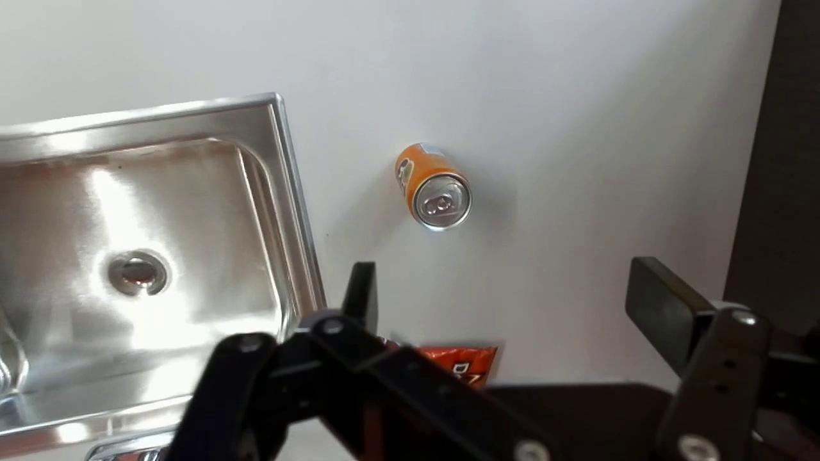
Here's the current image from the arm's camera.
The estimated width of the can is two inches.
